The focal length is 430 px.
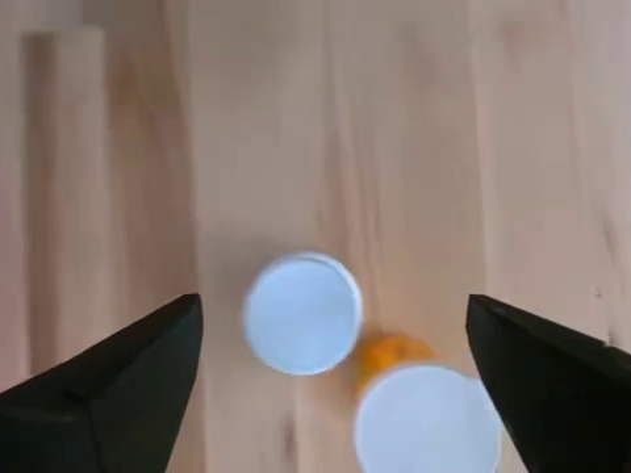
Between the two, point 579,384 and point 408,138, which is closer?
point 579,384

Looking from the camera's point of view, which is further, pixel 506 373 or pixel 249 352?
pixel 249 352

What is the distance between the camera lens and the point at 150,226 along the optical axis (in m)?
0.20

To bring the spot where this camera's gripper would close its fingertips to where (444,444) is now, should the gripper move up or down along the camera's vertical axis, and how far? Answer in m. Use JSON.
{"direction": "down", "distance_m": 0.045}

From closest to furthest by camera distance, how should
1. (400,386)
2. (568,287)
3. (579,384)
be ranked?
(579,384)
(400,386)
(568,287)

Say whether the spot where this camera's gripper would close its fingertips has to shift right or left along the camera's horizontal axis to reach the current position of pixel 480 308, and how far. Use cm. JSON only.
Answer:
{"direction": "right", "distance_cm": 3.1}

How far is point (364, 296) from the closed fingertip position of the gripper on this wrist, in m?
0.09

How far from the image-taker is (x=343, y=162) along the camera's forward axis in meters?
0.20

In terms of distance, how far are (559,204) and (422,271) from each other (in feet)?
0.23

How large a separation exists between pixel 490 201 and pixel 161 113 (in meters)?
0.16

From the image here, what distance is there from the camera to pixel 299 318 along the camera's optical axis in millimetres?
130

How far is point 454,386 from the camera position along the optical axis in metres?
0.13

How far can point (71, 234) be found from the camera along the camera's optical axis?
20.6 cm

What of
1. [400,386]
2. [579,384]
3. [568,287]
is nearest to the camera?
[579,384]

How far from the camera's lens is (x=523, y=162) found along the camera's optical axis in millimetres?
197

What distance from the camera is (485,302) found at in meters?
0.10

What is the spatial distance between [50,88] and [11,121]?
0.03 metres

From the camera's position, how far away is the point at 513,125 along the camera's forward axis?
0.649 ft

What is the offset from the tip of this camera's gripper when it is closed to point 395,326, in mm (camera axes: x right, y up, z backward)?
(30, -23, -88)

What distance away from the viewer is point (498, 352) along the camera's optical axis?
0.09 meters

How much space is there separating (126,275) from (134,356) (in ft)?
0.48

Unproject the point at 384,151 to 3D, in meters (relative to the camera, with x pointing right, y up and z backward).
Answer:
(0.032, 0.040, -0.200)

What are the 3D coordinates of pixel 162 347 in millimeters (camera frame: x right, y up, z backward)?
(-29, -21, -80)

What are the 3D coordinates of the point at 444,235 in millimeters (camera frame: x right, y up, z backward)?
(59, 0, -198)

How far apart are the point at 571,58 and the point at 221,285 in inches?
7.61

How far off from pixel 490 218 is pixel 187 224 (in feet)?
0.47
